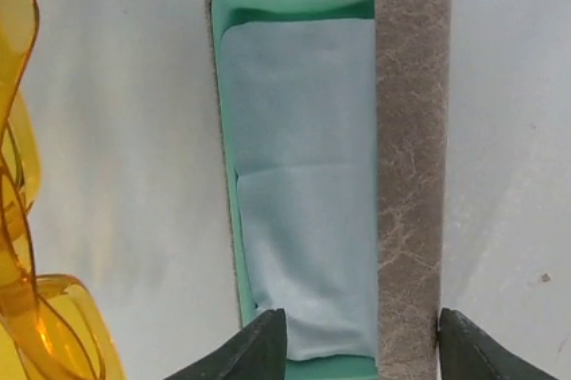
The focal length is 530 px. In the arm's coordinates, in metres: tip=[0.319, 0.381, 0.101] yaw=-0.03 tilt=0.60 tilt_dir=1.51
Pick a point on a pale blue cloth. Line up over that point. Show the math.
Pale blue cloth: at (295, 78)
Going straight down, the gripper lands at: (359, 243)
Offset right in the picture ~ -0.024 m
Offset up in the picture ~ 0.069 m
Picture right, in the arm's axes = (cos(yaw), sin(yaw)) = (cos(-0.03), sin(-0.03)) = (1.000, -0.030)
Picture up, in the arm's axes = (-sin(yaw), cos(yaw)) = (0.030, 1.000)
Move = offset right * picture right + offset up * picture up = -0.024 * (1.000, -0.030) + 0.069 * (0.030, 1.000) = (-0.022, 0.070) m
Goal = tip + move = (0.319, 0.381) + (-0.022, 0.070) = (0.297, 0.451) m
Distance to move = sqrt((-0.022)**2 + 0.070**2) = 0.073 m
Lined up to begin with (within 0.02 m)? 0.073 >= 0.02, so no
